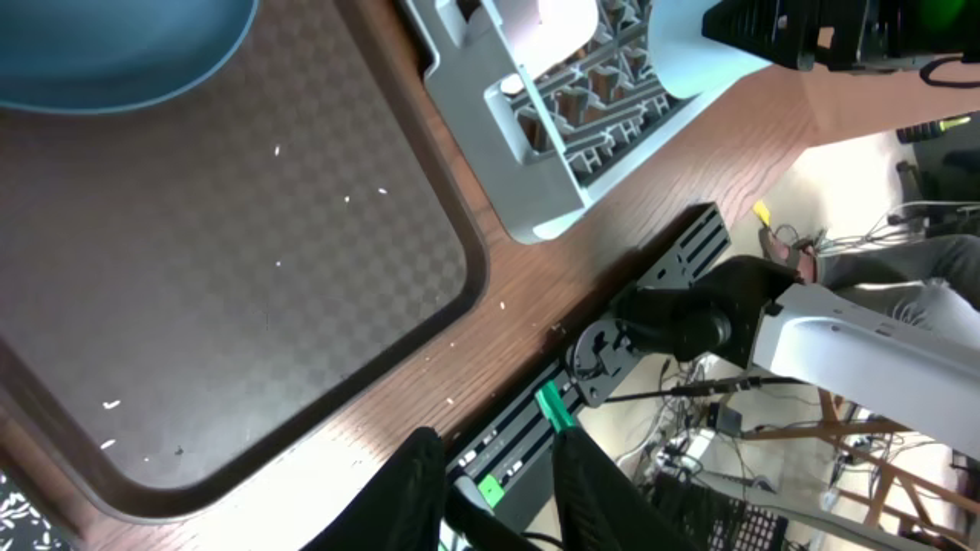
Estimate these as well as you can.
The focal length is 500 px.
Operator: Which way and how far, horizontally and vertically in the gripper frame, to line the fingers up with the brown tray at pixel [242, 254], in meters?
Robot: Left: 0.165 meters, then down: 0.058 meters
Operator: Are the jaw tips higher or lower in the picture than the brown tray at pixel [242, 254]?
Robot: Lower
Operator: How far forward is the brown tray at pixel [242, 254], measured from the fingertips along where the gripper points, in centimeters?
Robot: 22.7 centimeters
